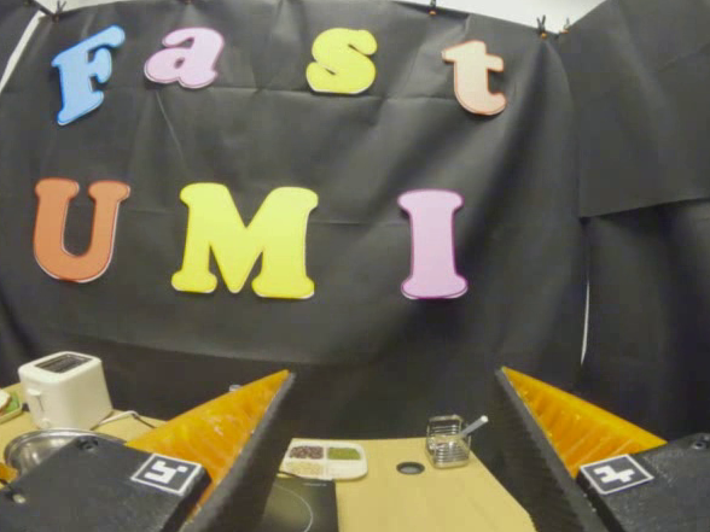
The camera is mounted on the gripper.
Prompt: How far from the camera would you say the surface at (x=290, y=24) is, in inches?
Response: 39 inches

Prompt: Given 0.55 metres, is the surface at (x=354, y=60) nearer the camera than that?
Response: Nope

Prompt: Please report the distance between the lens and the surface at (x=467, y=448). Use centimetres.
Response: 67 centimetres

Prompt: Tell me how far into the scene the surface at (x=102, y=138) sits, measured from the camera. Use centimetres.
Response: 87 centimetres

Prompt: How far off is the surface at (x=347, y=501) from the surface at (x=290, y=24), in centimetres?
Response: 140 centimetres

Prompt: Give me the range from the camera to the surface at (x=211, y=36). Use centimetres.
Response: 93 centimetres

